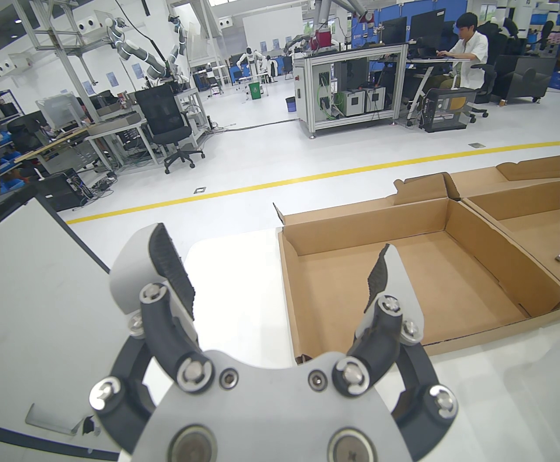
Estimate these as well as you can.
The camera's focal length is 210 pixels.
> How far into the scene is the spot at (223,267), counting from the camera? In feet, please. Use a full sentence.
The spot at (223,267) sits 1.4 ft from the camera.
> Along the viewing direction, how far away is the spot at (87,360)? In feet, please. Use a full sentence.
As far as I can tell, the spot at (87,360) is 1.4 ft from the camera.
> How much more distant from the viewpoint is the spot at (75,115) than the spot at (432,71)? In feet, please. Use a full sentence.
Measured from the camera, the spot at (75,115) sits behind the spot at (432,71) by 1.4 ft.
